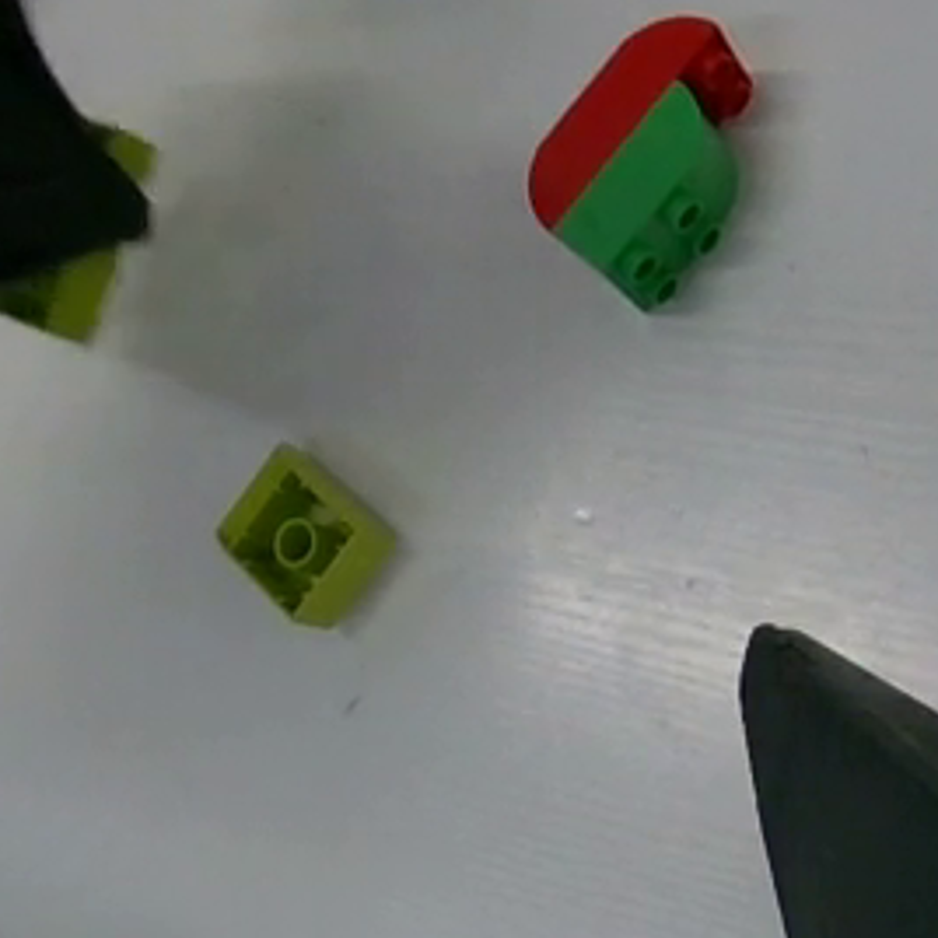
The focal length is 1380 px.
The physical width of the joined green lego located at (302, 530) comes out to 4.4 cm.
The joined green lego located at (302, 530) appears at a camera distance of 37.5 cm.
